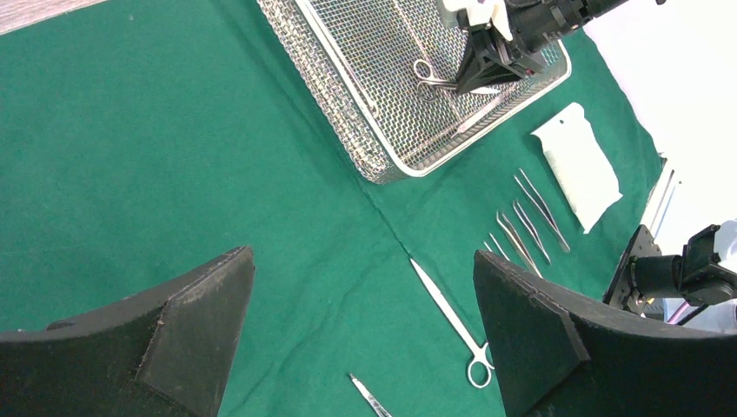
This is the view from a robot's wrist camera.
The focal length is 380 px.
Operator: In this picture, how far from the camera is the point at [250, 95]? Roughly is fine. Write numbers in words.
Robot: three hundred thirty-six millimetres
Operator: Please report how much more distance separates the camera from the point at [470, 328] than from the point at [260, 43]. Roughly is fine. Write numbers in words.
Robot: fifty-six millimetres
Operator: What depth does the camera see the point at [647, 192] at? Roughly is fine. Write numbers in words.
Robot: six hundred sixty-nine millimetres
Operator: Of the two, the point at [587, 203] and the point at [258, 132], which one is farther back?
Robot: the point at [587, 203]
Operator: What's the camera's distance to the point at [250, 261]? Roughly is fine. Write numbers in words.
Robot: one hundred forty-nine millimetres
